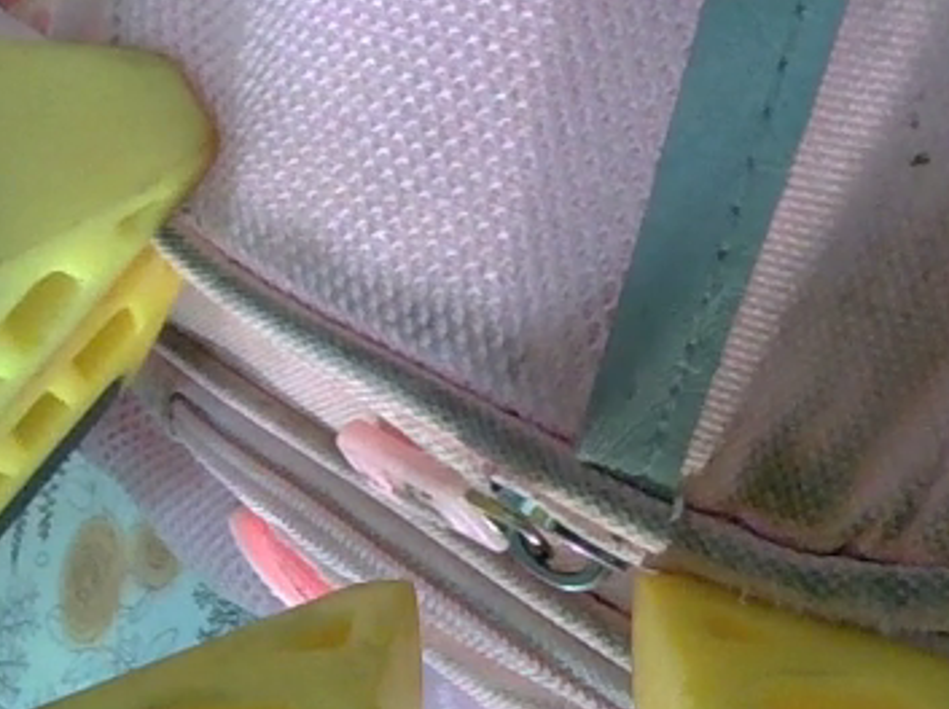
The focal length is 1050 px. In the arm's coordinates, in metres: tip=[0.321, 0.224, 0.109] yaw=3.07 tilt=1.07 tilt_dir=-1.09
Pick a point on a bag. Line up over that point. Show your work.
Bag: at (775, 44)
Spot straight below the gripper: (600, 639)
Gap right in the picture ~ 0.034 m
Gap up in the picture ~ 0.044 m
Picture right, in the arm's axes = (cos(yaw), sin(yaw)) = (cos(3.07), sin(3.07)) = (-0.997, 0.072)
Picture up, in the arm's axes = (-sin(yaw), cos(yaw)) = (-0.072, -0.997)
Move = gap right * picture right + gap up * picture up = 0.034 * (-0.997, 0.072) + 0.044 * (-0.072, -0.997) = (-0.037, -0.041) m
New position = tip + move = (0.321, 0.224) + (-0.037, -0.041) = (0.284, 0.183) m
Distance to move = sqrt((-0.037)**2 + (-0.041)**2) = 0.055 m
Lined up already (within 0.02 m)? 0.055 >= 0.02, so no
